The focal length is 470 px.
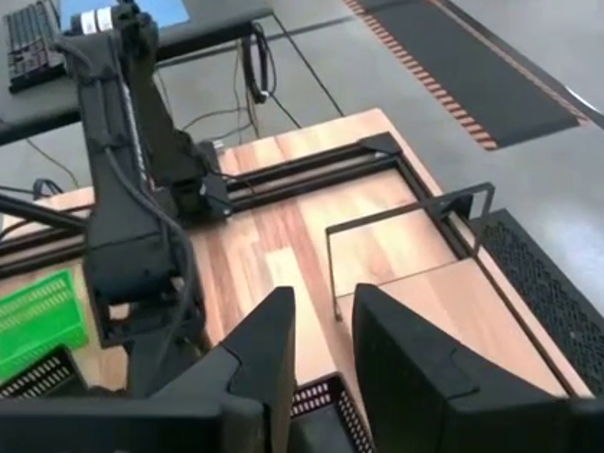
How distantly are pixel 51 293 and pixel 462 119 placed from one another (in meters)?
2.042

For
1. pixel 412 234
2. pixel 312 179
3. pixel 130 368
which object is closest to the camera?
pixel 130 368

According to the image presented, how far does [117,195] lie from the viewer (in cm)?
36.3

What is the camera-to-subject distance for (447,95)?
2411 mm

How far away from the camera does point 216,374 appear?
6.5cm

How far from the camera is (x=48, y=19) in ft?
4.088

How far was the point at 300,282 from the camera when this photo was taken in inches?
27.80

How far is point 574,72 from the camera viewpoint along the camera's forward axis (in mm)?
2439

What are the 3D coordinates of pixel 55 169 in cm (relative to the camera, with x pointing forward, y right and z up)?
(225.8, -122.3, 28.3)

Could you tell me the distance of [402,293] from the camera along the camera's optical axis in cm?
62.4

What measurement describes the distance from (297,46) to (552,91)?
57.63 inches

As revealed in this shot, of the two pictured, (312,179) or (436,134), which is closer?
(312,179)

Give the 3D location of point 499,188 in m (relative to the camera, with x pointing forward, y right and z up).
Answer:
(1.934, 0.799, 0.155)

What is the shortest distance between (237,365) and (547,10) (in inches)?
137.05

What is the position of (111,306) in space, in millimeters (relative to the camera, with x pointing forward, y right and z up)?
(352, -146, -61)

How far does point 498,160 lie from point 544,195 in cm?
25.6

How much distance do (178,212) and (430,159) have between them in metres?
1.544

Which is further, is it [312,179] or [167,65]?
[167,65]

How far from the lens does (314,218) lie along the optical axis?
79.0 centimetres

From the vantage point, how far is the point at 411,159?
2.755 feet

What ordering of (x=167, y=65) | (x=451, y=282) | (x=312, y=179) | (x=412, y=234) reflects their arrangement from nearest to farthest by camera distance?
(x=451, y=282)
(x=412, y=234)
(x=312, y=179)
(x=167, y=65)

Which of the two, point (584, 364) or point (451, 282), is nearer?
point (451, 282)
